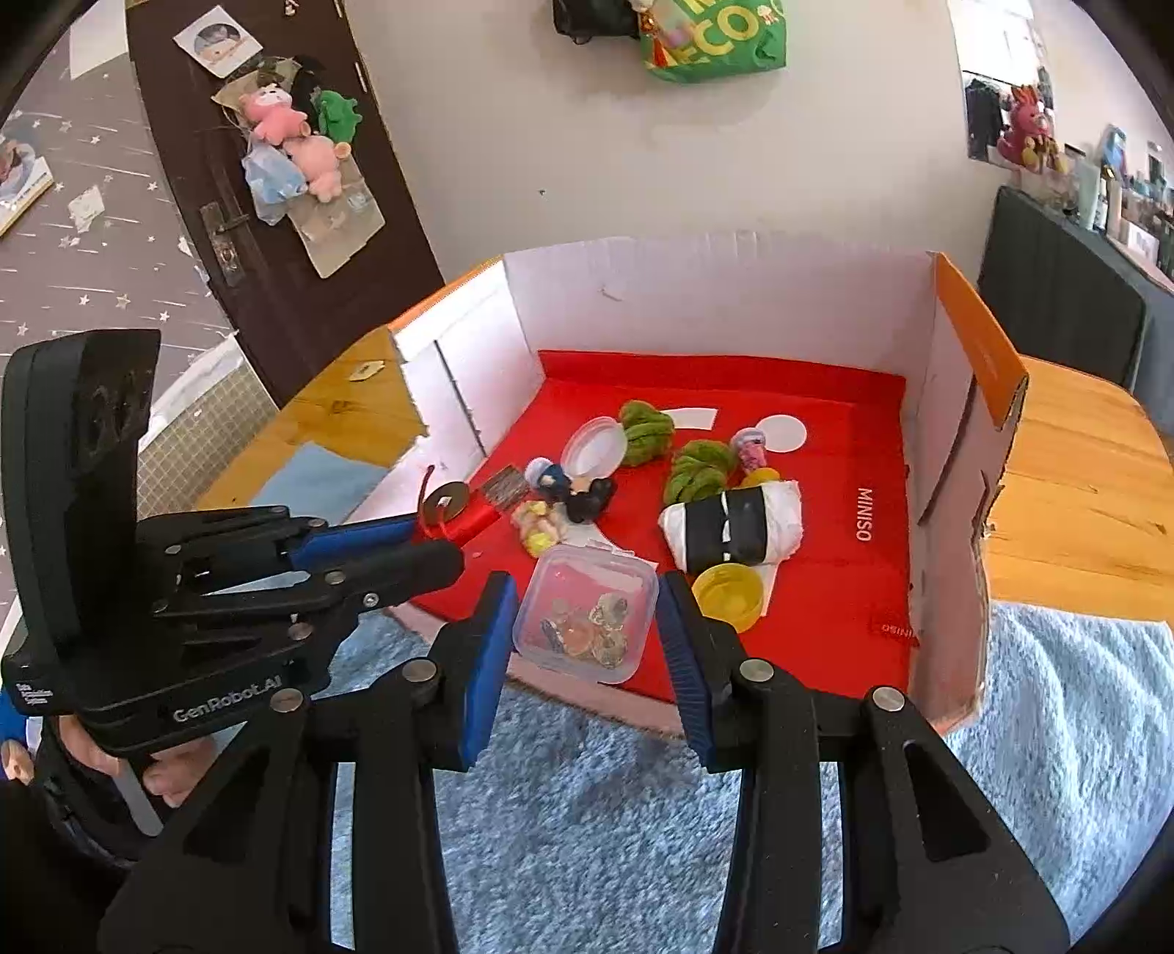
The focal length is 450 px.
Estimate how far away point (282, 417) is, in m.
0.493
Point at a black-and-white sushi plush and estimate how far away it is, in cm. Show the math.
Pixel: (756, 525)
Edges: (726, 491), (741, 563)
Span in pixels = √((741 − 726)² + (563 − 491)²) = 74 px
Physical span ≈ 3.2 cm
Depth = focal length × physical span / span in pixels = 450 × 3.2 / 74 = 19.5 cm
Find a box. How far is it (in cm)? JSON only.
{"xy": [768, 316], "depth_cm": 24.1}
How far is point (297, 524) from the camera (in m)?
0.150
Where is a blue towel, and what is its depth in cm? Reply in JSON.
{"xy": [588, 833], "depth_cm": 12.8}
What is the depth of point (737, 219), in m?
1.040
